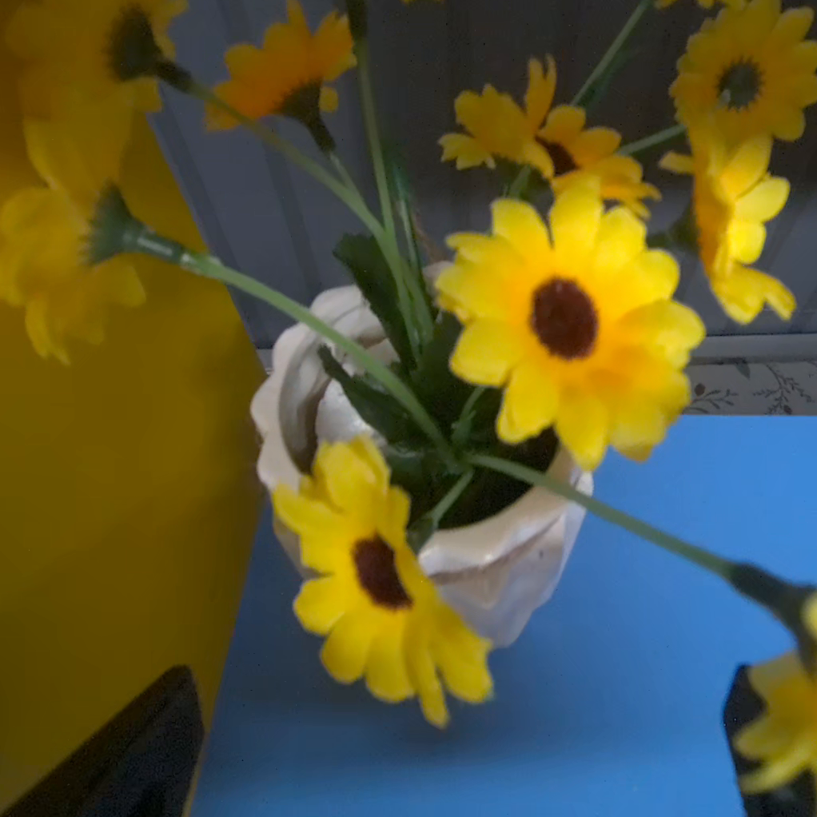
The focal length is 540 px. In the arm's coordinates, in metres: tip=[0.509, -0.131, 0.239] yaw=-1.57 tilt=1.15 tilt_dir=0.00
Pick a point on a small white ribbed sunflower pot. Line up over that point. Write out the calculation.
Small white ribbed sunflower pot: pixel (516, 565)
Where the gripper would land: (460, 690)
Error right in the picture ≈ 0.013 m
Error up in the picture ≈ 0.026 m
Picture right, in the arm's axes = (cos(yaw), sin(yaw)) = (cos(-1.57), sin(-1.57)) = (0.001, -1.000)
Picture up, in the arm's axes = (-sin(yaw), cos(yaw)) = (1.000, 0.001)
Move = error right × picture right + error up × picture up = 0.013 × (0.001, -1.000) + 0.026 × (1.000, 0.001) = (0.026, -0.013) m
Target = tip + move = (0.509, -0.131) + (0.026, -0.013) = (0.535, -0.144) m
Distance to move = √(0.026² + (-0.013)²) = 0.029 m
Lined up to begin with (within 0.02 m)? 0.029 ≥ 0.02, so no
